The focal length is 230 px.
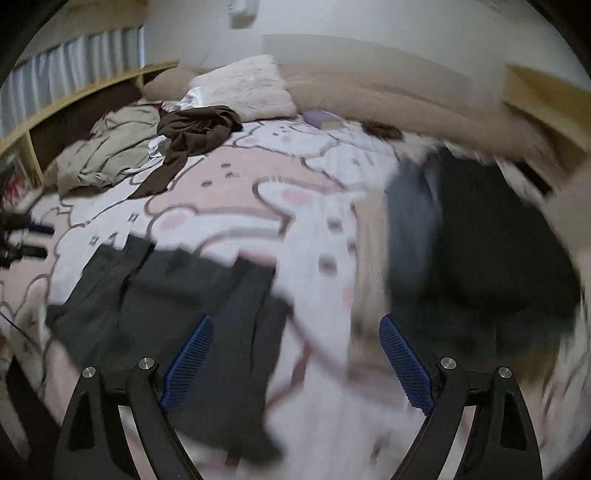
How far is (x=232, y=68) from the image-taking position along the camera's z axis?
64.9 centimetres

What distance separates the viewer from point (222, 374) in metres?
0.182

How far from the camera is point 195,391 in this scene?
0.165 meters

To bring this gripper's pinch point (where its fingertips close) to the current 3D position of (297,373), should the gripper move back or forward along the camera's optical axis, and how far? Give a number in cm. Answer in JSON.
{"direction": "forward", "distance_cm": 6.1}

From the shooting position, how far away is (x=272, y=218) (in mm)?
346

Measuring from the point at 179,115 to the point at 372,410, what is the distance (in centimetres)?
77.1

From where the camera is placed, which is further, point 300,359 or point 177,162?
point 177,162

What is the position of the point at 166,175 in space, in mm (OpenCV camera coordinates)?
(-305, -181, 440)

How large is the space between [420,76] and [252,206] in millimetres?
1186

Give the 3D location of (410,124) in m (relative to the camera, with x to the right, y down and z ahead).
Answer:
(0.464, -0.529, 0.738)

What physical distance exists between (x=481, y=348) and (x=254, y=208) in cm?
35.8

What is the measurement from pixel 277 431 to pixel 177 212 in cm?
35.5

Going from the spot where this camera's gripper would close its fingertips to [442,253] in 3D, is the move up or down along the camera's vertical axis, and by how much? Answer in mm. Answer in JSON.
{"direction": "up", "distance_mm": 36}

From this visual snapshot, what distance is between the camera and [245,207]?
0.364m

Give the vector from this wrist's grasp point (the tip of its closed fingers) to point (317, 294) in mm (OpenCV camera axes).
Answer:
(21, 10, 126)

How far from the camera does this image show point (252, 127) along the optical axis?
66.9 centimetres

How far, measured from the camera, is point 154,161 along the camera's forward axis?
0.511 m

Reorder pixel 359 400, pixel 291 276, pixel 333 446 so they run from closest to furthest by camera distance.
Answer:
pixel 333 446 → pixel 359 400 → pixel 291 276

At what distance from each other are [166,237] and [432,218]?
13.48 inches

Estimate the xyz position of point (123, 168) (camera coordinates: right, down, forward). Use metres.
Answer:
(-0.478, -0.233, 0.457)

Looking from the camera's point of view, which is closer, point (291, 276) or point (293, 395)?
point (293, 395)

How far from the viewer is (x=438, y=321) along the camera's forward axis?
5.70 inches

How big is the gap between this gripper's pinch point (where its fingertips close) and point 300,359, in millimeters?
97

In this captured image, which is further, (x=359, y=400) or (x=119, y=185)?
(x=119, y=185)

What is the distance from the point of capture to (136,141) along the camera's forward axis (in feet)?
1.650

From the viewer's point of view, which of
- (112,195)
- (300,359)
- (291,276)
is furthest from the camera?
(112,195)
